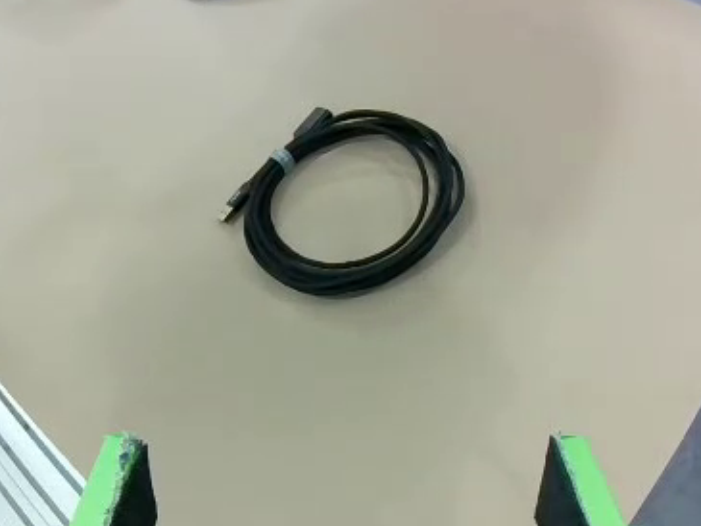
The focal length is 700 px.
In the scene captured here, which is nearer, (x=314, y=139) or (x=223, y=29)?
(x=314, y=139)

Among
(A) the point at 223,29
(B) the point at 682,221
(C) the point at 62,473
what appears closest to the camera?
(B) the point at 682,221

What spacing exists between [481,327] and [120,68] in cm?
43.5

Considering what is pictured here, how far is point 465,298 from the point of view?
431mm

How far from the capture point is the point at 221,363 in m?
0.442

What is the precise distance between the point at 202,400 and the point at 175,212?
0.159m

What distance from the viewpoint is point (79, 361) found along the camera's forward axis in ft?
1.529

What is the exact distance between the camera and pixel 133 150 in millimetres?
566

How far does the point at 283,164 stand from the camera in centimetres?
50.0

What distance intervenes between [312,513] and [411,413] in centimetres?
8.2

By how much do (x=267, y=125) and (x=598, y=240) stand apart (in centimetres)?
26.8

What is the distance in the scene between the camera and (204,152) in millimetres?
544

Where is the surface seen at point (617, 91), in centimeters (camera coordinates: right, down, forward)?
(20.3, -13.3, 49.4)

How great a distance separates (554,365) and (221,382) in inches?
8.16

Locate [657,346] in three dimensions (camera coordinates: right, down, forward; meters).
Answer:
(0.185, 0.047, 0.389)

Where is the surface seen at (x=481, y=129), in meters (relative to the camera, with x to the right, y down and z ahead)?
(0.095, -0.098, 0.498)

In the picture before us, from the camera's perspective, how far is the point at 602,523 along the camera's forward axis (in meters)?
0.104

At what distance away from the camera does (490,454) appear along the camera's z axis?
1.238 ft

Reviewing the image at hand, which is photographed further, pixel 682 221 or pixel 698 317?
pixel 682 221

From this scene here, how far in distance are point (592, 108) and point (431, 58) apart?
0.449 ft

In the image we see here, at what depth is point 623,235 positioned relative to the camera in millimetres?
432

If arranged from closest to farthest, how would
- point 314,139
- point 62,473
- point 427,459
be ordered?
point 427,459, point 314,139, point 62,473

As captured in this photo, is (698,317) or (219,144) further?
(219,144)
